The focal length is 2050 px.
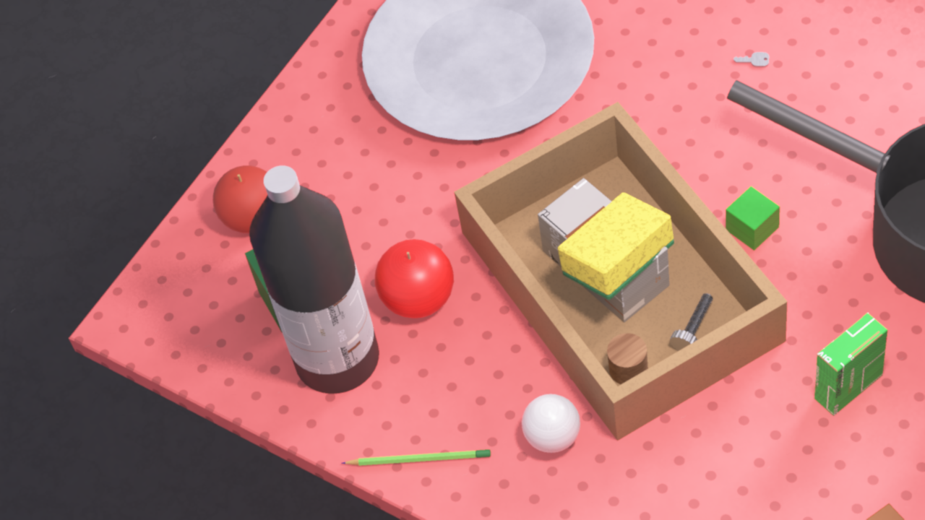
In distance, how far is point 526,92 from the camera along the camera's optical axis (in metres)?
2.244

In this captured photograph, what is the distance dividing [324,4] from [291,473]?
2.834 ft

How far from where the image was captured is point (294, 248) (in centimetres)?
186.2

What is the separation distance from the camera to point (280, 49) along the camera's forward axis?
3317 millimetres

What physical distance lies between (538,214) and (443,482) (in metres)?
0.290

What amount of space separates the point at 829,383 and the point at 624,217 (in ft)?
0.854

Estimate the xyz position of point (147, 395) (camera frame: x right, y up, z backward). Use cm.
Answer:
(-46.0, -19.7, -298.1)

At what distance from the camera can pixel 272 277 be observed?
1.899m

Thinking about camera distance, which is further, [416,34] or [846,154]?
[416,34]

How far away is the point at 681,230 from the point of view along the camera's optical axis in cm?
211.6

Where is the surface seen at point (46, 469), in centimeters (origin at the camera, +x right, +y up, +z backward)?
(-59.6, -30.0, -293.1)

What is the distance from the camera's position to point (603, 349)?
2054 millimetres

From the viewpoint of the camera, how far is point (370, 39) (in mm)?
2288

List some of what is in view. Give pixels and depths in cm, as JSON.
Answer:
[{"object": "cube", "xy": [752, 218], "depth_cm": 207.7}, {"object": "pencil", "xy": [420, 457], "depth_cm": 200.4}]

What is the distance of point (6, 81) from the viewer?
3.344m

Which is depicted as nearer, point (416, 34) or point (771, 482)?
point (771, 482)

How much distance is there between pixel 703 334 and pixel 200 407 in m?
0.514

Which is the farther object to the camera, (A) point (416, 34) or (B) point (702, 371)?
(A) point (416, 34)
